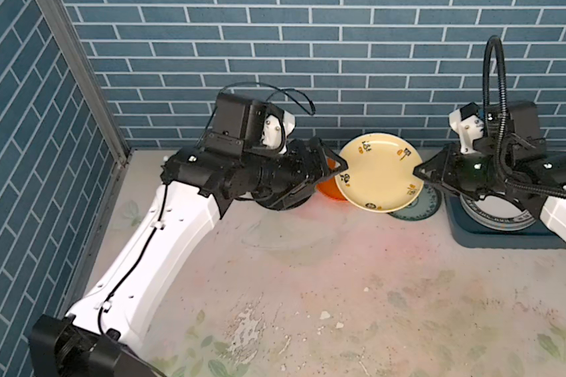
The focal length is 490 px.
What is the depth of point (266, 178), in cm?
66.7
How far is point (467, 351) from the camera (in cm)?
91.1
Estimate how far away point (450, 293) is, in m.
0.99
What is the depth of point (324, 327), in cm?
93.8
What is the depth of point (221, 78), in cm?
112.1
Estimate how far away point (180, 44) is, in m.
1.06
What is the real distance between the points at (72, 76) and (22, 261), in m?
0.43
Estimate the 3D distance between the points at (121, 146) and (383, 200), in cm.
78.5
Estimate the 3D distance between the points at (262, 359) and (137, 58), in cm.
70.9
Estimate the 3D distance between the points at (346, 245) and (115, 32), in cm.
67.1
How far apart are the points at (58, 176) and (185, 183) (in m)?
0.62
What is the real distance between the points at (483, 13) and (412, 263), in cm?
53.6
